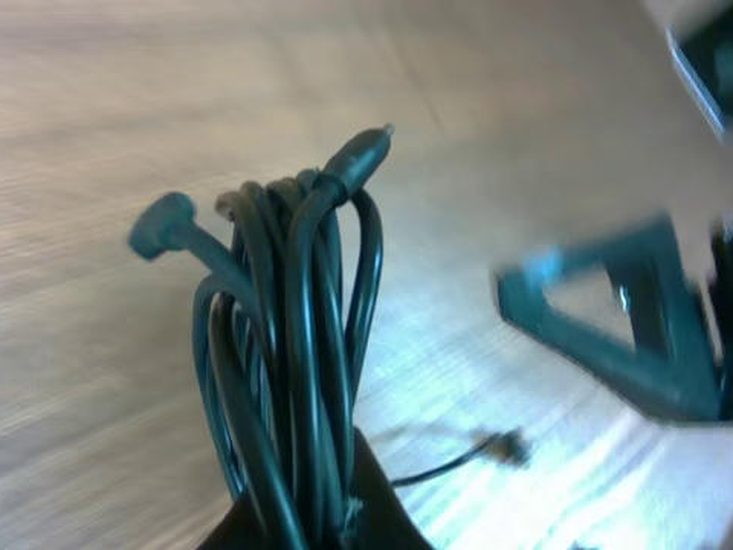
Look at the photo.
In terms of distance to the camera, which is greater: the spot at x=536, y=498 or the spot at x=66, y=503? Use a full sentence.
Comparing the spot at x=66, y=503 and the spot at x=536, y=498, the more distant object is the spot at x=536, y=498.

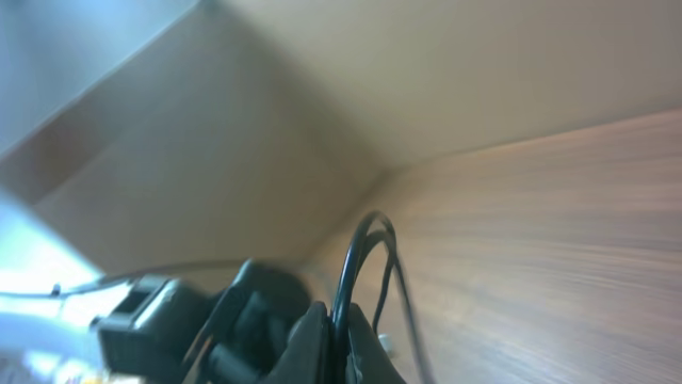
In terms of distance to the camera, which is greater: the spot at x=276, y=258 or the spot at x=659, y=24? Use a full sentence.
Comparing the spot at x=659, y=24 and the spot at x=276, y=258, the more distant object is the spot at x=276, y=258.

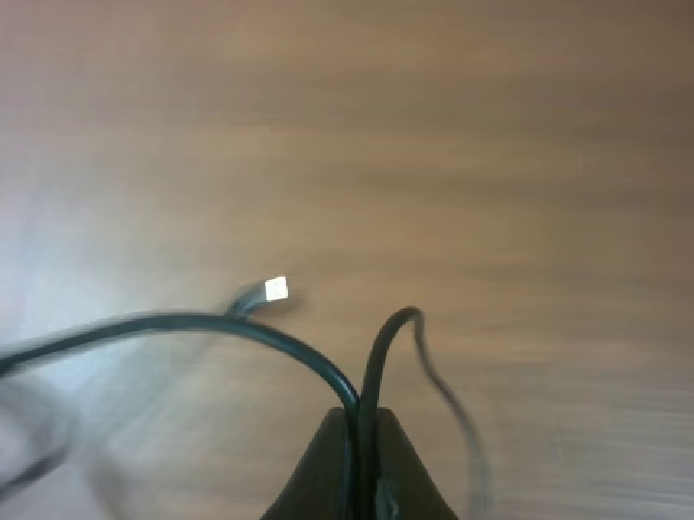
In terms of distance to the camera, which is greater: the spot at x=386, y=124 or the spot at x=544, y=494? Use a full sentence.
Comparing the spot at x=544, y=494 and the spot at x=386, y=124, the more distant object is the spot at x=386, y=124.

